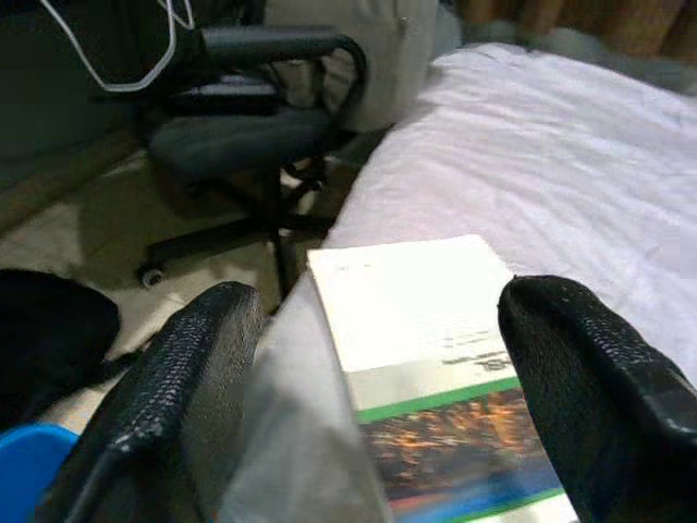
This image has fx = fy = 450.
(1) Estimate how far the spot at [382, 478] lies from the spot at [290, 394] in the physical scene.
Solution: 10.4cm
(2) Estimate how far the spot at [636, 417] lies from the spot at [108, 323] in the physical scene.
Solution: 99.4cm
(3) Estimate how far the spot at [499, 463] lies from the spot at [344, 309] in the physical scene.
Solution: 17.9cm
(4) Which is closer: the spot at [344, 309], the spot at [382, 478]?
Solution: The spot at [382, 478]
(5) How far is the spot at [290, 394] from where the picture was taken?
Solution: 37.2cm
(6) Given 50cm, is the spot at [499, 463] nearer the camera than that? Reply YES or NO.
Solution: YES
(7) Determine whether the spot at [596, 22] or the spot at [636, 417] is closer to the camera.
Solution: The spot at [636, 417]
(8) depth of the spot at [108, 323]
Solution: 89.2cm
